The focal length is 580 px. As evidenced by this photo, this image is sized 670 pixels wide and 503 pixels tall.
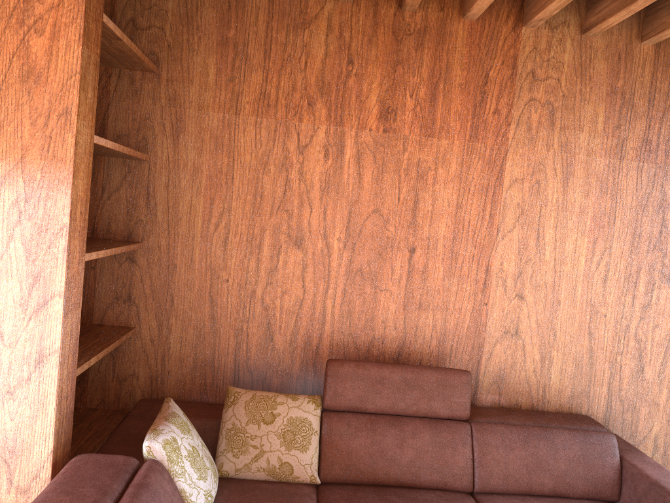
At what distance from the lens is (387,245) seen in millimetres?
2633

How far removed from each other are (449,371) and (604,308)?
852 millimetres

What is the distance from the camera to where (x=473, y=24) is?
2.59 metres

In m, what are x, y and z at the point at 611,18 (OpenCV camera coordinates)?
(1.10, -0.98, 2.40)

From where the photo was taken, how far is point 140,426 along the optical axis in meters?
2.26

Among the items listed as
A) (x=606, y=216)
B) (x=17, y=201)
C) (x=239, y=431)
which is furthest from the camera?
(x=606, y=216)

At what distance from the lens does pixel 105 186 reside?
2.52 metres

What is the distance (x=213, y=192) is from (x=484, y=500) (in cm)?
170

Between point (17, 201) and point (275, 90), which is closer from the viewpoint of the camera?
point (17, 201)

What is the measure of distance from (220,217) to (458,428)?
1369 millimetres

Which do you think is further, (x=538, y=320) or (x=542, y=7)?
(x=538, y=320)

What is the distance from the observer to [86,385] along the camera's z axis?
2573mm

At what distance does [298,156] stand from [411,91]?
584 millimetres

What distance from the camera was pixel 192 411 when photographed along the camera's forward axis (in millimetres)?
2468

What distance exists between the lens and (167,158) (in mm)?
2530

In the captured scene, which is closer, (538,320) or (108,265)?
(108,265)

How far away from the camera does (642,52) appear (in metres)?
2.66

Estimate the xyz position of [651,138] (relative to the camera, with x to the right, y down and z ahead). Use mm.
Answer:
(1425, -540, 2695)

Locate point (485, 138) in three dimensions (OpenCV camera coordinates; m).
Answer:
(0.64, -0.53, 2.63)

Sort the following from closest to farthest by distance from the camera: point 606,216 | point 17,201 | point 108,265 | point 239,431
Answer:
point 17,201
point 239,431
point 108,265
point 606,216

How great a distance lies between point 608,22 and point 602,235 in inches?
36.7

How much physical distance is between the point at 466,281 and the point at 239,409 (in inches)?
45.6

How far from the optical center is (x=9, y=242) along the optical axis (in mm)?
1695
